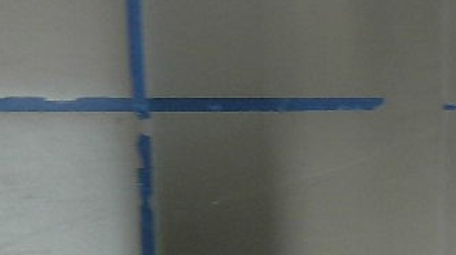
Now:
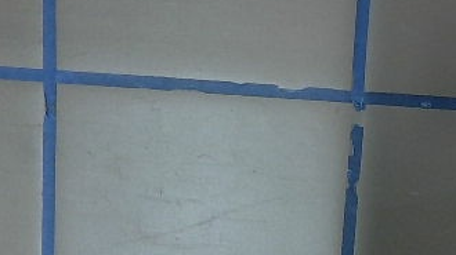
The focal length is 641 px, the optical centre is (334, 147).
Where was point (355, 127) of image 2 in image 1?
[141, 137]
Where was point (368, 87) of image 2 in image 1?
[149, 93]
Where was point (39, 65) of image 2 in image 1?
out of view
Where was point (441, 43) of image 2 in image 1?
[225, 43]
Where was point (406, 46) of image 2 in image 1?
[188, 48]
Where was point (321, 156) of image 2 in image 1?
[106, 173]
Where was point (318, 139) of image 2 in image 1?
[101, 155]
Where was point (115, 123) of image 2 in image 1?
out of view
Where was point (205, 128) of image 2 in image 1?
out of view
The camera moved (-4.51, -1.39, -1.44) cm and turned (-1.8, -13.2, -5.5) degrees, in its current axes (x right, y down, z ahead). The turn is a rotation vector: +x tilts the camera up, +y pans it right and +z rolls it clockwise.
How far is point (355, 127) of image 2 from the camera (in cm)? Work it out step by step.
Same point in image 1: (141, 137)
Lens distortion: small
Without the rotation = (141, 137) rotated by (1.8, 13.2, 5.5) degrees = (297, 107)
Shift in x = 297 - 355 = -58 px
Pixels from centre = 297 - 334 = -37 px
Depth = (focal length * move right - pixels from centre * move ahead) / shift = (641 * (-4.51) - (-37) * (-1.44)) / (-58) = (-2890.91 - 53.28) / (-58) = -2944.19 / (-58) = 50.8 cm
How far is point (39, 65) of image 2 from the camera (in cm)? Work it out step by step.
Same point in image 1: out of view, so can't triangulate
Depth by eye ≈ 49.8 cm
